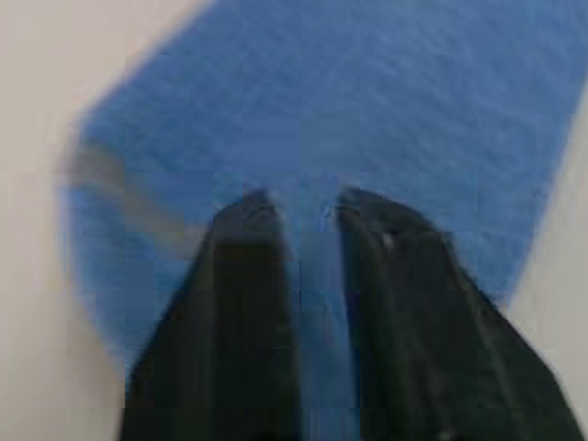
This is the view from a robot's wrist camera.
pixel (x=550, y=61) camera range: 15.8 centimeters
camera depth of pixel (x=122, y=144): 12.4 centimeters
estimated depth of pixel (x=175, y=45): 14.1 centimeters
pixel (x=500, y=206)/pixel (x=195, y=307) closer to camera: pixel (x=195, y=307)
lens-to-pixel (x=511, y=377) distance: 6.8 centimeters
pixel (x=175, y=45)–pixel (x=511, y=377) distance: 9.8 centimeters
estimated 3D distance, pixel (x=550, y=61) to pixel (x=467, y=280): 9.8 centimeters
